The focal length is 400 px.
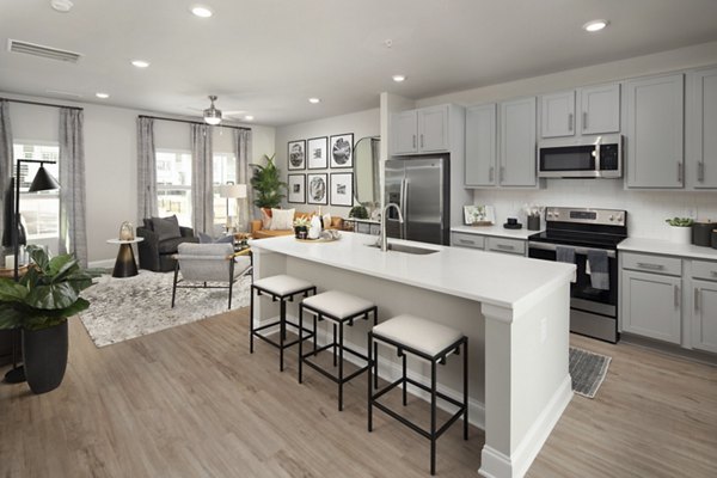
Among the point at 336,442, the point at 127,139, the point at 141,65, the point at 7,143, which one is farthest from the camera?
the point at 127,139

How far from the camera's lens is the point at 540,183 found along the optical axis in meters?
4.42

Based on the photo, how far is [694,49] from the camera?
362 cm

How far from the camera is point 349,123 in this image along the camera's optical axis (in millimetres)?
7082

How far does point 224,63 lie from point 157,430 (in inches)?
138

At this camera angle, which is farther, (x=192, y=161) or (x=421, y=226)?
(x=192, y=161)

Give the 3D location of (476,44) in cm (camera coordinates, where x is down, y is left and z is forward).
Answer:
(-175, -106, 361)

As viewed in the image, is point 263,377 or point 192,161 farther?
point 192,161

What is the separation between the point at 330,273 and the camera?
3352mm

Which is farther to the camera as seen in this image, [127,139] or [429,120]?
[127,139]

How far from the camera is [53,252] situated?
6.21 meters

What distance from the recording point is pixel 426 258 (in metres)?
2.80

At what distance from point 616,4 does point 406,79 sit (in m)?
2.30

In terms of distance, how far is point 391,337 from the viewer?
2.16m

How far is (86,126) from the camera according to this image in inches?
248

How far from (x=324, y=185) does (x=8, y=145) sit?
4733mm

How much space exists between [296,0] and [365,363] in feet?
8.89

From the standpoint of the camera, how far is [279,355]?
3391mm

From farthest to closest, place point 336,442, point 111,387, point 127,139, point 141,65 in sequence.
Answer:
point 127,139
point 141,65
point 111,387
point 336,442

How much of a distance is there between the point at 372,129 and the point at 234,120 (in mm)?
2844

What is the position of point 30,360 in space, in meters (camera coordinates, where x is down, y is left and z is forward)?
(0.82, 2.21, 2.70)

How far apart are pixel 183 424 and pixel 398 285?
160 centimetres

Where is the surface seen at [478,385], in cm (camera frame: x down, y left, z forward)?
(88, -72, 239)
